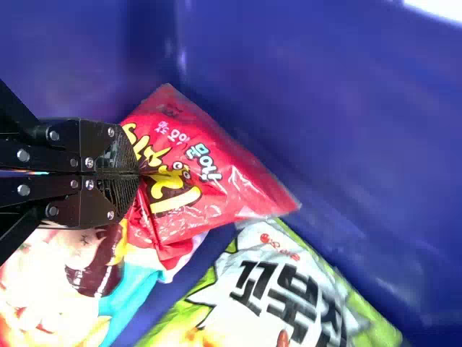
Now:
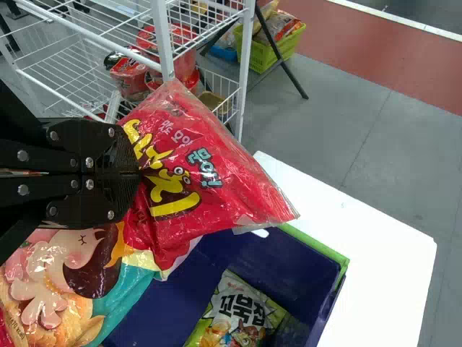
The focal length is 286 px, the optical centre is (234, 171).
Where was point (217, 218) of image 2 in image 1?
moved
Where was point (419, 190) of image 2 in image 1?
out of view
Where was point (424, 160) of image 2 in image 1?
out of view
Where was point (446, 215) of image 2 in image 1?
out of view
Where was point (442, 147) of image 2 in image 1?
out of view
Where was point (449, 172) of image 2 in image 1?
out of view
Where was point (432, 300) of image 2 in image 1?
out of view
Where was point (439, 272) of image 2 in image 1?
out of view
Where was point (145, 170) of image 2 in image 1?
moved
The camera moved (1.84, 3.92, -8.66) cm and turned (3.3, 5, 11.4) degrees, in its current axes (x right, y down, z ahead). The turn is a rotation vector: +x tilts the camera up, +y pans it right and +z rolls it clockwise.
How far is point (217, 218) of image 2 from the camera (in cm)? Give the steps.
Same point in image 1: it moved, so can't triangulate
Depth ≈ 18.9 cm
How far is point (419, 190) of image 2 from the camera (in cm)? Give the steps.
Same point in image 1: out of view, so can't triangulate
Depth ≈ 130.4 cm
